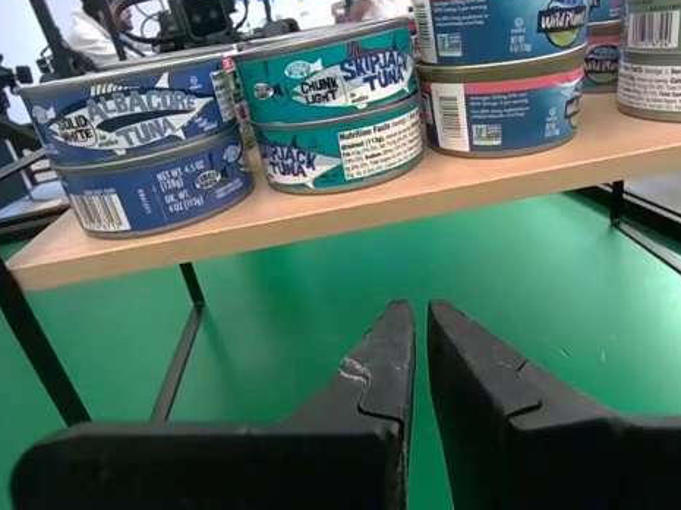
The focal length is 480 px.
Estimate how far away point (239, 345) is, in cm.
36.9
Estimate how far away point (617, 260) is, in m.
0.399
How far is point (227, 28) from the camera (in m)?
0.514
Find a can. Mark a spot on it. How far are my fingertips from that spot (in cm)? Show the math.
Where the fingertips would meet: at (431, 328), depth: about 10.9 cm
Can: at (337, 156), depth: about 21.6 cm
Ahead = object depth - fingertip depth = 21.6 - 10.9 = 10.7 cm
Right of the fingertips: about -3.2 cm
Down from the fingertips: about -6.0 cm
Straight-line distance = sqrt(ahead^2 + right^2 + down^2) = sqrt(10.7^2 + (-3.2)^2 + (-6.0)^2) = 12.7 cm
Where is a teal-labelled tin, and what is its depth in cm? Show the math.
Location: (318, 76)
Opposite edges: (245, 95), (412, 53)
Span in the image = sqrt((412 - 245)^2 + (95 - 53)^2) = 172 px
Physical span: about 7.8 cm
Distance from the camera = focal length * physical span / span in the image = 480 * 7.8 / 172 = 21.8 cm
